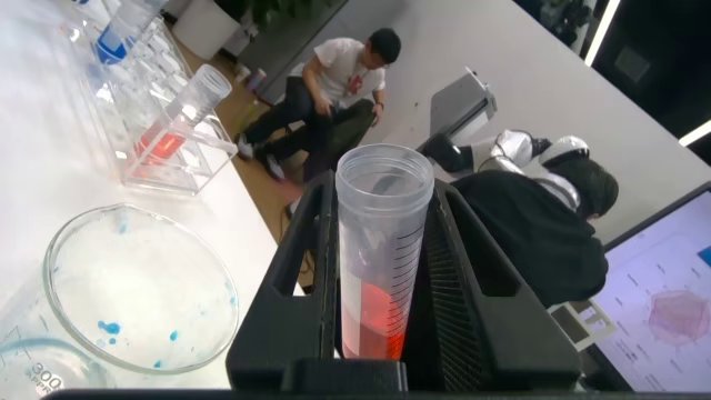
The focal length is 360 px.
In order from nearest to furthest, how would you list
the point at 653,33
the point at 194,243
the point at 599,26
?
1. the point at 194,243
2. the point at 653,33
3. the point at 599,26

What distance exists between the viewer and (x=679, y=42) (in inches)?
149.94

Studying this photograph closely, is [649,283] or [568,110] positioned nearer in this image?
[649,283]

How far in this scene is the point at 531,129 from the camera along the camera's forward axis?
2.81 meters

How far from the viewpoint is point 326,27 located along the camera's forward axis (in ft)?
10.10

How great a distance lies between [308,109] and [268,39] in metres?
1.46

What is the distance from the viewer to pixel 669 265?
2182mm

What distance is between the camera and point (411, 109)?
328.1 centimetres

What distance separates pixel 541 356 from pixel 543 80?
3278mm

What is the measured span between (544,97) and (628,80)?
2.45m

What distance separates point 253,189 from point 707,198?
8.869 feet

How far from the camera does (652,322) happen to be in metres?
2.18

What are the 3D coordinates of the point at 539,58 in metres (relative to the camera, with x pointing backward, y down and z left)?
(-2.860, -1.163, -1.489)

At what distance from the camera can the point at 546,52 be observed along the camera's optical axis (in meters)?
2.85

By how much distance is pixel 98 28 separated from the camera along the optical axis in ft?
1.51

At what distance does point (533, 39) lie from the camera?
2895 millimetres

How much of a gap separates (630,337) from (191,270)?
9.338 ft

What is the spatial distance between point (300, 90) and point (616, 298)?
238.9 cm

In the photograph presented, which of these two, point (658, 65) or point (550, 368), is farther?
point (658, 65)

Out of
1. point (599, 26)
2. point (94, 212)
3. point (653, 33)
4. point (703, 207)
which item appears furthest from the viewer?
point (599, 26)

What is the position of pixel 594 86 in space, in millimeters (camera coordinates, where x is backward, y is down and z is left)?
(-2680, -883, -1815)

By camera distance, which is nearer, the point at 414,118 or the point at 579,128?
the point at 579,128

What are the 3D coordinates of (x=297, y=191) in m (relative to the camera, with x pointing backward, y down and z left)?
(-2.511, -0.085, 0.388)
